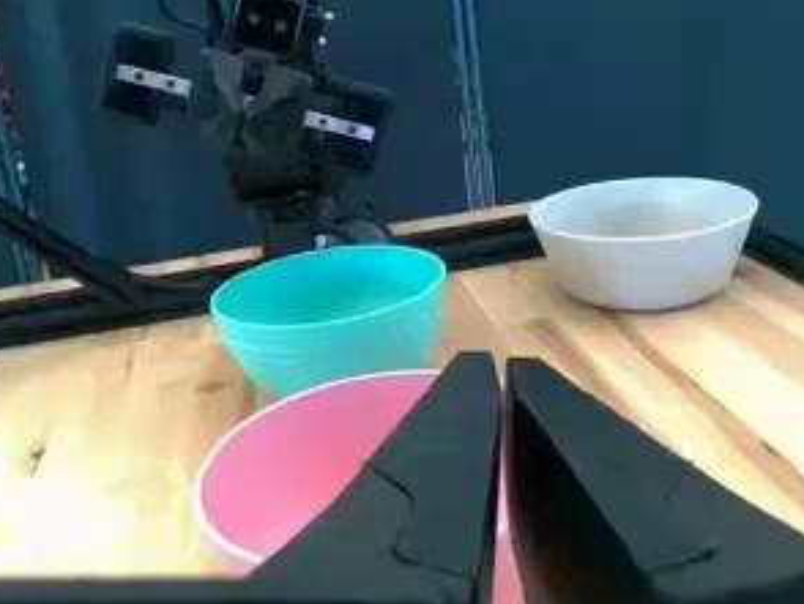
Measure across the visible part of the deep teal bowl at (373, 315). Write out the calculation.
Physical size ≈ 13.3 cm
Edges: (222, 338), (442, 294)
Apparent size = √((442 − 222)² + (338 − 294)²) = 224 px
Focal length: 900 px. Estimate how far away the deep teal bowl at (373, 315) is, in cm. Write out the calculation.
Depth = focal length × physical size / apparent size = 900 × 13.3 / 224 = 53.4 cm
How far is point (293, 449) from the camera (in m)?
0.41
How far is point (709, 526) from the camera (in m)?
0.07
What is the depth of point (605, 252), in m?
0.63
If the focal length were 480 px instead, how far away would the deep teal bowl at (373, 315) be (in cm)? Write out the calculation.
Depth = focal length × physical size / apparent size = 480 × 13.3 / 224 = 28.5 cm
